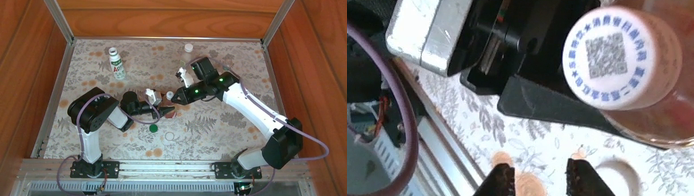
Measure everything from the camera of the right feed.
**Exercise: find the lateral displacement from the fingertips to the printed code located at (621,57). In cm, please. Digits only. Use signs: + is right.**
2.1

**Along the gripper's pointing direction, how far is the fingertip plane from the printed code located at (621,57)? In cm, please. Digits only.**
1.2

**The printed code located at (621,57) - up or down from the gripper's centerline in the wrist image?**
up

